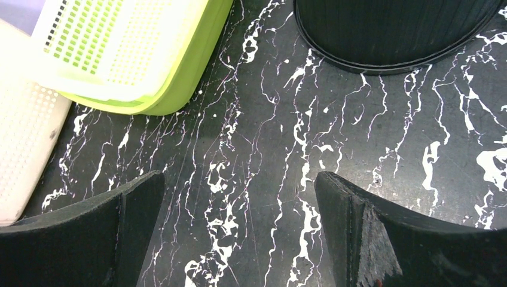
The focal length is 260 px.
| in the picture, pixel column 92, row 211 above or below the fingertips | Below |
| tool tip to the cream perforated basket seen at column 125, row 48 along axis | 35.1 centimeters |
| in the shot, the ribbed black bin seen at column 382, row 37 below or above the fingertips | Above |
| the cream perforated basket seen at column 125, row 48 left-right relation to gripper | Left |
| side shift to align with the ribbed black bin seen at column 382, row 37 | 14.1 centimeters right |
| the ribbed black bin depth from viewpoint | 25.8 centimeters |
